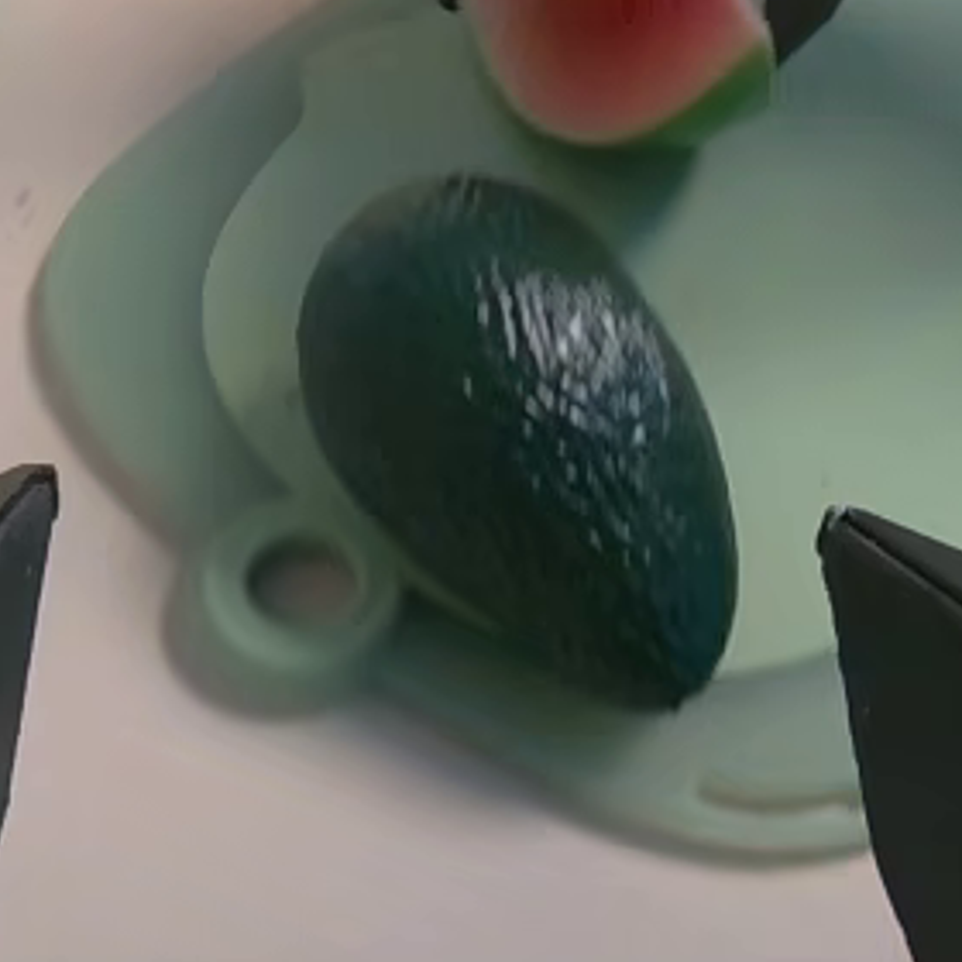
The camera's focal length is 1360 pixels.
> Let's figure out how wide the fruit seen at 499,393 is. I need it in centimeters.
5.2 centimeters
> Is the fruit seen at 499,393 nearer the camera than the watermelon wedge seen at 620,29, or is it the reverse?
The fruit
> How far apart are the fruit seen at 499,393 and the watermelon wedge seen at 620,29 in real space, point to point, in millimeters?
95 millimeters
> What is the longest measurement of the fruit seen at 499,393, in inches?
3.4 inches
